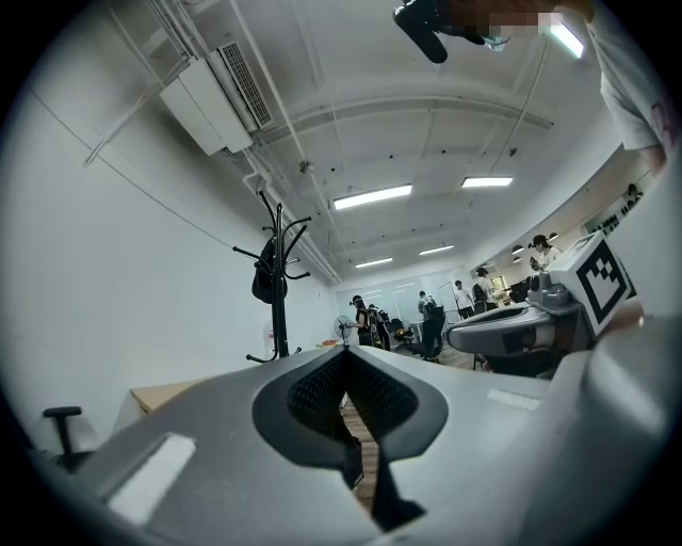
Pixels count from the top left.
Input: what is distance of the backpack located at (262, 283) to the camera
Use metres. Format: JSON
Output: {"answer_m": 0.624}
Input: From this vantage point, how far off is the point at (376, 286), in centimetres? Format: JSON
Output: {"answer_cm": 525.5}
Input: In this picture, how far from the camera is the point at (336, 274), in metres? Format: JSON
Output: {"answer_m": 4.939}
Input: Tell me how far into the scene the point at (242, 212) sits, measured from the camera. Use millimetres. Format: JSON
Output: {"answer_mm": 1904}
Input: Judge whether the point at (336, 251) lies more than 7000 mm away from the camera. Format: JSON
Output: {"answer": false}
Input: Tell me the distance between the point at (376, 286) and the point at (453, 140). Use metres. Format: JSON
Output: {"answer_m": 4.358}
